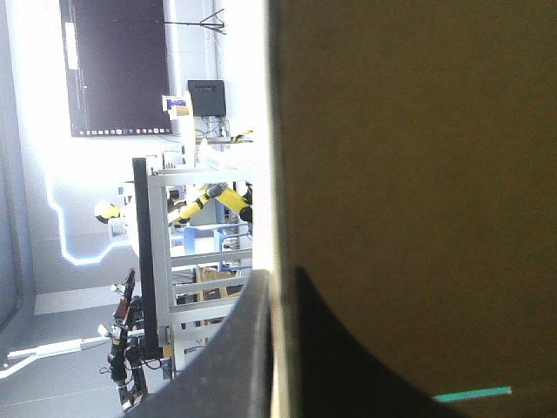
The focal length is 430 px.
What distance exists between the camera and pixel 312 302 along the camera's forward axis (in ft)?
0.31

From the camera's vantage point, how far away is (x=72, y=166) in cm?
601.7

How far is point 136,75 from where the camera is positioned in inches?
242.55

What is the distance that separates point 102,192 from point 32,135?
1156mm

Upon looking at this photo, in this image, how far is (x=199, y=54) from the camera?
251.14 inches

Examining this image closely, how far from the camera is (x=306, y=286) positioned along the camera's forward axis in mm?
103

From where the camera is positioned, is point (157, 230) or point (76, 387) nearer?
point (157, 230)

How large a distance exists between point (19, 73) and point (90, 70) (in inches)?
34.79

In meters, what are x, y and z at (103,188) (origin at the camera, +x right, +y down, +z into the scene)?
(-2.448, 0.017, 6.156)

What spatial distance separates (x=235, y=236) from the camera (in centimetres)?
490.1

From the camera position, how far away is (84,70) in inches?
236.15

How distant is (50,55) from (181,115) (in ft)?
11.40

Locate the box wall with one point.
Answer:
[418, 173]

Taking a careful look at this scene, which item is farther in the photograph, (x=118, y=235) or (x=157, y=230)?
(x=118, y=235)

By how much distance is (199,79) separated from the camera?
640.2 cm

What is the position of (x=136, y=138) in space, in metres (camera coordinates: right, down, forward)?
(-1.997, -0.709, 6.204)

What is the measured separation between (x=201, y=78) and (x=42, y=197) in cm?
276.5
